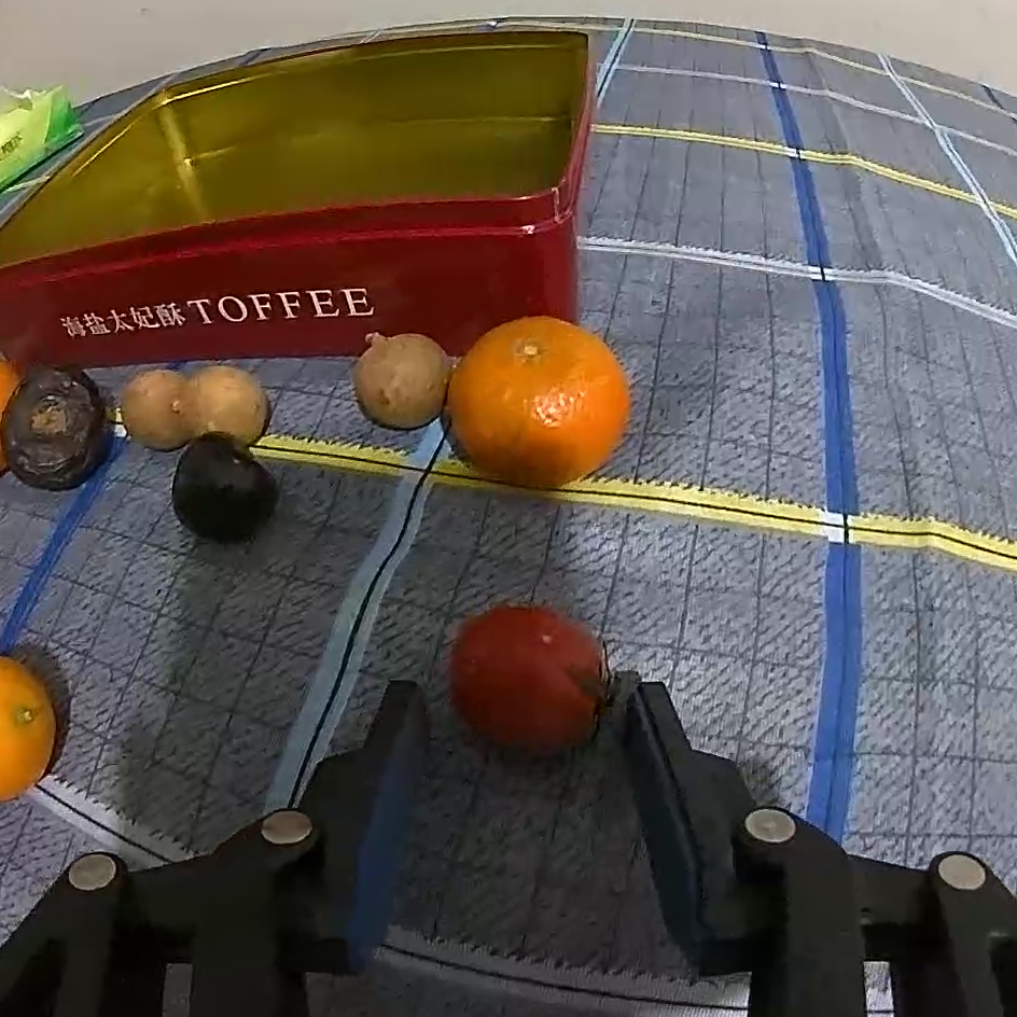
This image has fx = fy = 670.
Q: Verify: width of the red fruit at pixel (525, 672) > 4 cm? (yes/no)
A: No
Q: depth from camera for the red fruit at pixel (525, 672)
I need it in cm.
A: Around 11.1 cm
